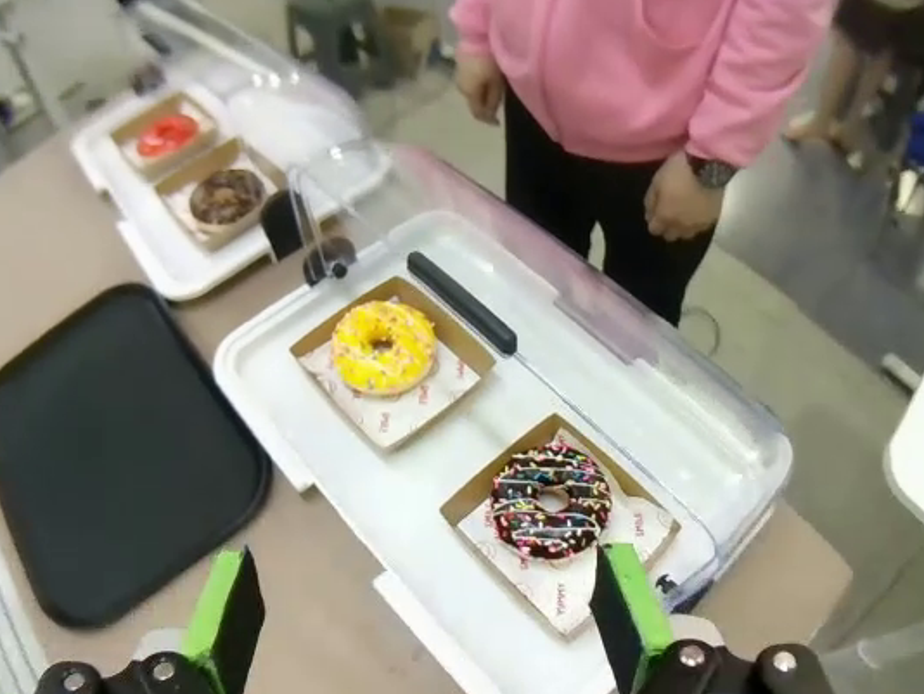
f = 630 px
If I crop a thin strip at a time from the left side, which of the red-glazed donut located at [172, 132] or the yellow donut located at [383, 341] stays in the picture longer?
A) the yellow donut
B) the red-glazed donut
A
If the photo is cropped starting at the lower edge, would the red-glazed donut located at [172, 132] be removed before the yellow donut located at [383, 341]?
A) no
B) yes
A
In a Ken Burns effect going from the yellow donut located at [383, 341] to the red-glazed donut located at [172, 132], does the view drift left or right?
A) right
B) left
B
